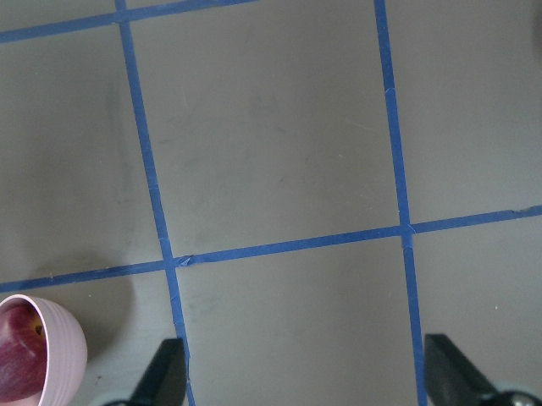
**Wrist camera view: which way, up or down, to aim the gripper at the apple?**
Down, as the camera sees it.

**Determine whether the bowl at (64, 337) is within 60 centimeters of the end-effector fingertips.**
Yes

**I need to center on the apple. Shift left or right?**
Looks like left.

